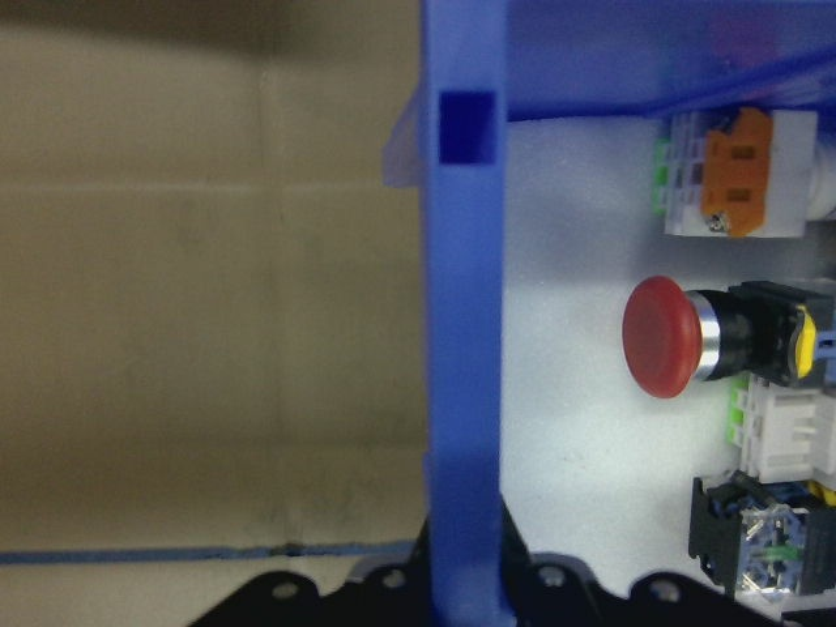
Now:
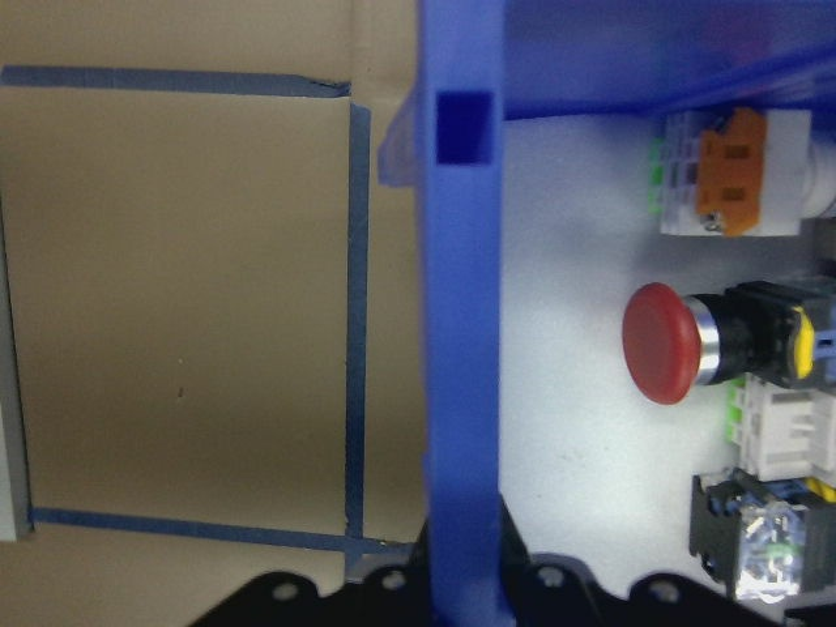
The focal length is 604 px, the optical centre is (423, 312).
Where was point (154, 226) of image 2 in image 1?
out of view
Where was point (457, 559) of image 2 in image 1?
moved
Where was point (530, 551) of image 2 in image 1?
on the gripper
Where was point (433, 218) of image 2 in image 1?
moved
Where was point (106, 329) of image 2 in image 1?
out of view
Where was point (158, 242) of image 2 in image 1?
out of view
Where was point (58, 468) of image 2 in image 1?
out of view
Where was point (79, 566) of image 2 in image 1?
out of view
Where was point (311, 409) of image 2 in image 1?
out of view
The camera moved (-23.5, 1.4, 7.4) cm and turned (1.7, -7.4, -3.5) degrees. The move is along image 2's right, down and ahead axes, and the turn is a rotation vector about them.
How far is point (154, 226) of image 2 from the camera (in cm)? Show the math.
In image 1: out of view, so can't triangulate
Depth ≈ 30.5 cm
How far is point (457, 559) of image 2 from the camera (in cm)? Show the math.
In image 1: it moved, so can't triangulate
Depth ≈ 10.6 cm
